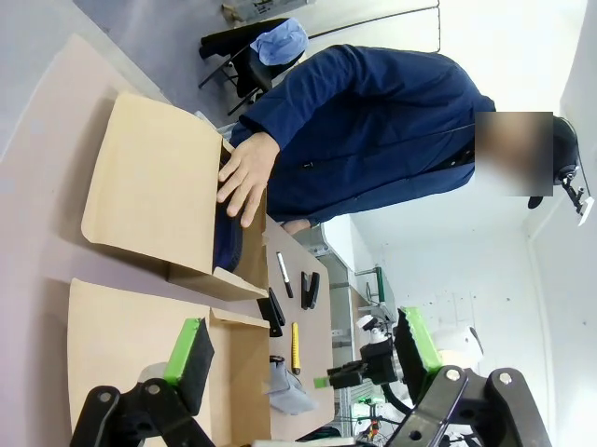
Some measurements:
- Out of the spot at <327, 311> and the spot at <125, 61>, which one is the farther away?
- the spot at <125, 61>
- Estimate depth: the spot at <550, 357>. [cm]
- about 268 centimeters
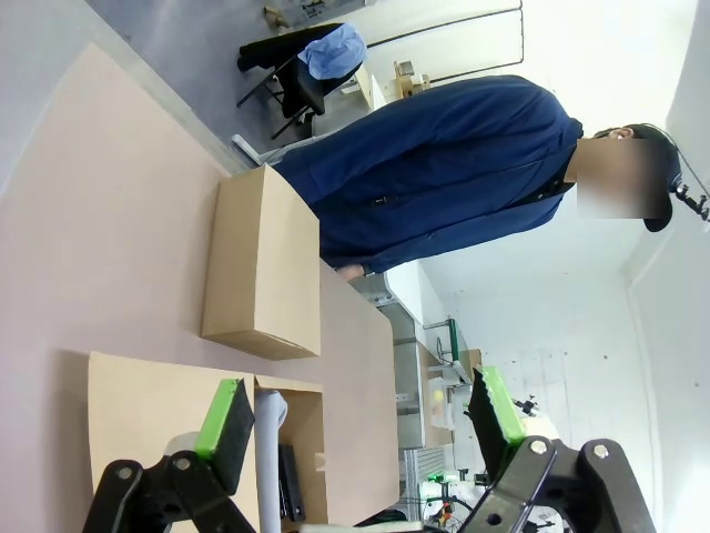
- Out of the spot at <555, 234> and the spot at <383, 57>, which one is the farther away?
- the spot at <555, 234>
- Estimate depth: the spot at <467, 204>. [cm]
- about 81 centimeters
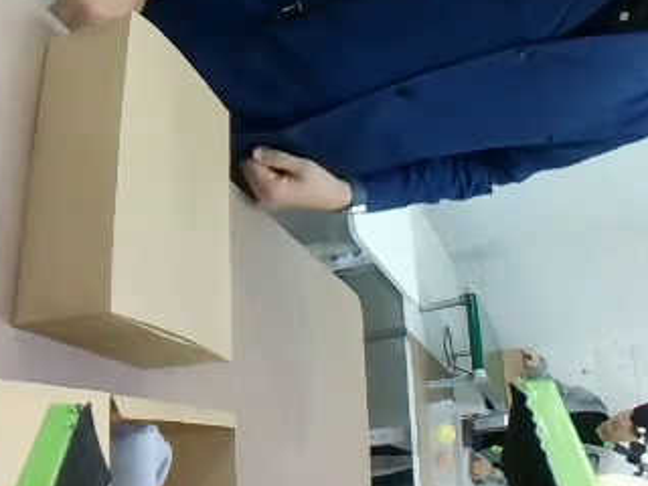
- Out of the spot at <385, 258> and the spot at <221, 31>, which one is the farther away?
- the spot at <385, 258>
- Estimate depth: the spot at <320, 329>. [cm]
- about 110 centimeters
